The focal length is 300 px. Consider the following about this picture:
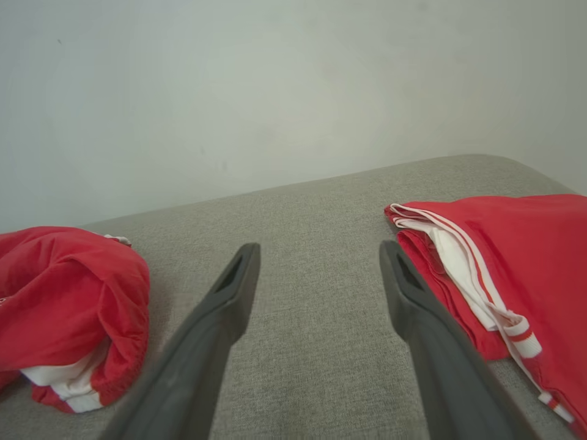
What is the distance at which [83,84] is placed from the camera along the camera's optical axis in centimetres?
50.7

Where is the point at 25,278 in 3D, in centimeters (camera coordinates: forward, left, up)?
(23.8, 19.8, -4.3)

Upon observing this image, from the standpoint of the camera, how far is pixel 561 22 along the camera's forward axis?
440 mm

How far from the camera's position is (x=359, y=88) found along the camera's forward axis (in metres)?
0.507

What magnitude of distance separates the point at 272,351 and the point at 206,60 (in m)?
0.466

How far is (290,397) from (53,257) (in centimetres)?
17.9

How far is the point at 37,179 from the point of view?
0.581 m

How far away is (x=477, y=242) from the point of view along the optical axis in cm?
20.3

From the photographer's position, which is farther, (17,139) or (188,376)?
(17,139)

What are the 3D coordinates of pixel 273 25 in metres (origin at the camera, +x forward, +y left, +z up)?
(0.464, 0.031, 0.300)

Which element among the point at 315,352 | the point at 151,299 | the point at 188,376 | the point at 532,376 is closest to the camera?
the point at 188,376

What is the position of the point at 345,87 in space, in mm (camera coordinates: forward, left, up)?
(506, -88, 226)

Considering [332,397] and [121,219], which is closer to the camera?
[332,397]

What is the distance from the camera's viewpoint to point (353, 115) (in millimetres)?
529

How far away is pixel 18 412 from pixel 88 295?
3.54 inches

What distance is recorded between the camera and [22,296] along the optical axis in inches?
7.29

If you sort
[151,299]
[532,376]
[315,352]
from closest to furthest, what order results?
[532,376] → [315,352] → [151,299]

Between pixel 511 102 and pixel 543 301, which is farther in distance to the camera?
pixel 511 102

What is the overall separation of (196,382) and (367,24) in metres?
0.540

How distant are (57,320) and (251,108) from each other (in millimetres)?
428

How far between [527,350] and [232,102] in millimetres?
515

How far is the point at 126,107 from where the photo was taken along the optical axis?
1.719ft

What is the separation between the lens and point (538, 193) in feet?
0.973
